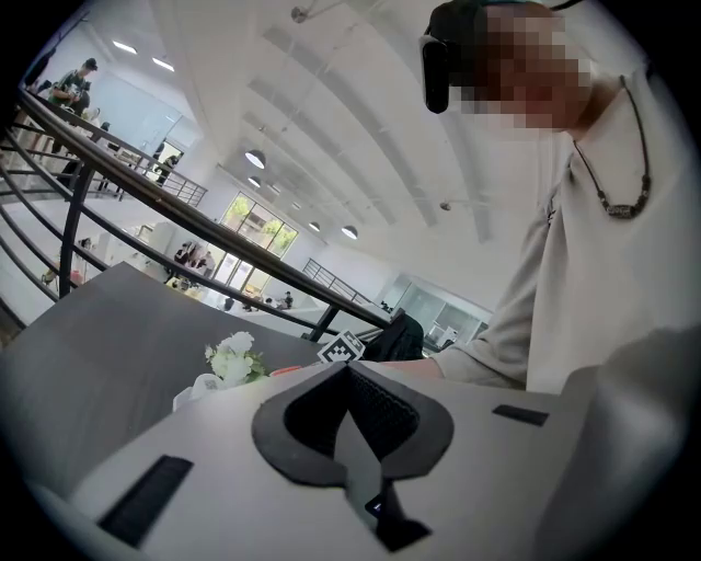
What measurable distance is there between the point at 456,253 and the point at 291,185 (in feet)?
19.360

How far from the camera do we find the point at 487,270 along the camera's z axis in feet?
9.311

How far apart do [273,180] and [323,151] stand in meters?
2.889

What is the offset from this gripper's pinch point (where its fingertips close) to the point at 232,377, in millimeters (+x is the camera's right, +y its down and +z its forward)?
(-262, 162, 183)

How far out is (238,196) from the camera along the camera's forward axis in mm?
5243

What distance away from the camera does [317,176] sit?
447.2 centimetres

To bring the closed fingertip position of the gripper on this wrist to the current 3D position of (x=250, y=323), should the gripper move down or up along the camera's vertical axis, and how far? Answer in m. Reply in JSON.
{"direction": "down", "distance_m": 0.125}

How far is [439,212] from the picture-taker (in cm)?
337.2

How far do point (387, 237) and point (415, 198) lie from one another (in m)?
1.921

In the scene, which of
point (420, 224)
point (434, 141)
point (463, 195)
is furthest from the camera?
point (420, 224)

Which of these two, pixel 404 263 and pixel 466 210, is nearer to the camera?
pixel 466 210

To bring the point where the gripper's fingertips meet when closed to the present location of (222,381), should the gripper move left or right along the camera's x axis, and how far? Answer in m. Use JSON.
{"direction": "left", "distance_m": 0.283}

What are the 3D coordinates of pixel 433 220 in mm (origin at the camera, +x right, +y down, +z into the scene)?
(2185, -1524, 3845)

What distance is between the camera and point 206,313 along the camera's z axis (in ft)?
1.537

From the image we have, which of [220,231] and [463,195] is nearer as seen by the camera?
[220,231]

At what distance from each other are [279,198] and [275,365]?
6725 millimetres

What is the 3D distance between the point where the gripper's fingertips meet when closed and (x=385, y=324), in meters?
1.151

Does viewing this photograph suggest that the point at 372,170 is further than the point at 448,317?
No

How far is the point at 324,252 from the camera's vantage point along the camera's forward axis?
7.118 meters

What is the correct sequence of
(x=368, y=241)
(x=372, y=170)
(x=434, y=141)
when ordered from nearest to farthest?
(x=434, y=141)
(x=372, y=170)
(x=368, y=241)

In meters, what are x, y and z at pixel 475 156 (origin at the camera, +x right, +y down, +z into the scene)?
(1.822, -1.769, 1.678)

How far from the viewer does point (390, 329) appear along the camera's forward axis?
1018 mm

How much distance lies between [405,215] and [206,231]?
186.54 inches

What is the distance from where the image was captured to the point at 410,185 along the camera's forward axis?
3176 mm

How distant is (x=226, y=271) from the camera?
5583 mm

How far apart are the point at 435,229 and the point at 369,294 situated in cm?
260.8

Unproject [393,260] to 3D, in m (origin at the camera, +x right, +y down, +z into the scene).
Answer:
(1.327, -0.578, 4.676)
